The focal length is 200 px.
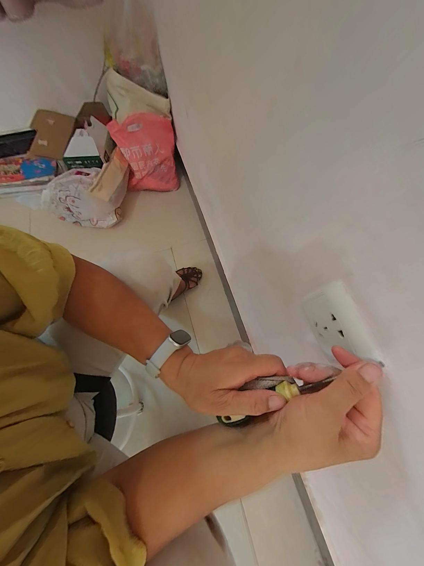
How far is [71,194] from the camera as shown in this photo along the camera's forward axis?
0.739 m

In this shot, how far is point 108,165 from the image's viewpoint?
79.3 cm

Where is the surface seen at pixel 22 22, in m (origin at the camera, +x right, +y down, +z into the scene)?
(-0.462, -0.634, 0.494)

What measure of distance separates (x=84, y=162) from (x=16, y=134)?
304 mm

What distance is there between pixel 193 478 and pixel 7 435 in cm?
17.3

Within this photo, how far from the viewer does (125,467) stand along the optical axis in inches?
10.01

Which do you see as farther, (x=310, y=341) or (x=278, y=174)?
(x=278, y=174)

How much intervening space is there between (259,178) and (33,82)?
852 mm

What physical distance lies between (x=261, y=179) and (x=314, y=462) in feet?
2.239

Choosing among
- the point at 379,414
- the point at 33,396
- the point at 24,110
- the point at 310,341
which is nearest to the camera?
the point at 379,414

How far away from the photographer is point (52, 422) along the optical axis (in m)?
0.226

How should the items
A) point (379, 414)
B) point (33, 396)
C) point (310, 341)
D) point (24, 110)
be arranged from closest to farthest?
point (379, 414)
point (33, 396)
point (310, 341)
point (24, 110)

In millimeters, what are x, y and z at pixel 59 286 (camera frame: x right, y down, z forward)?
(-155, 4, 206)

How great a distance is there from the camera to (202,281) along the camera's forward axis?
79.0 cm

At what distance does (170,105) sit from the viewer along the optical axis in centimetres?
82.5

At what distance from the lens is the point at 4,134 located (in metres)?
0.805

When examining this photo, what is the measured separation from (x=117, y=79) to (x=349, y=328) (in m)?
0.956

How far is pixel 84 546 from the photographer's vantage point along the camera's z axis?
0.178 m

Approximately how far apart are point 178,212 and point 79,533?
0.926m

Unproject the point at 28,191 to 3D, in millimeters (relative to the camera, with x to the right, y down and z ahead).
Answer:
(-784, -389, 867)

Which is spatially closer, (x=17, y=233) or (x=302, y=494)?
(x=17, y=233)

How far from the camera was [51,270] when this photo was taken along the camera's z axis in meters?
0.201
